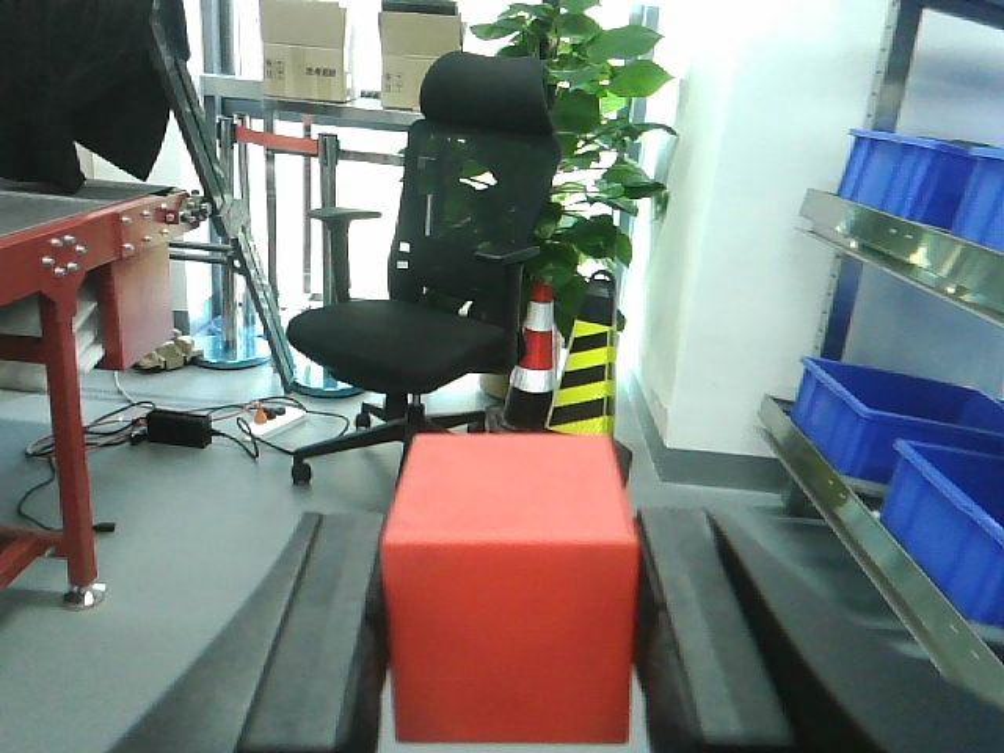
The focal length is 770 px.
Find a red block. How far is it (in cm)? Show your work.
Location: (510, 589)
Edges: (383, 587), (637, 587)
Span in the image = 637 − 383 = 254 px
Real span ≈ 3.0 cm
Depth = focal length × real span ÷ span in the image = 770 × 3.0 ÷ 254 = 9.1 cm
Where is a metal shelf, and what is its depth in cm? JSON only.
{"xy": [879, 236], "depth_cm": 155.2}
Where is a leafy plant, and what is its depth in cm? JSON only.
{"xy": [581, 94], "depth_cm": 224.1}
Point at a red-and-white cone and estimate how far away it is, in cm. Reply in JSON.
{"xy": [537, 353], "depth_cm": 249.9}
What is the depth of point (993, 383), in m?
2.058
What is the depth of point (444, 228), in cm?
222.9
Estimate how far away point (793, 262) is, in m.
2.061
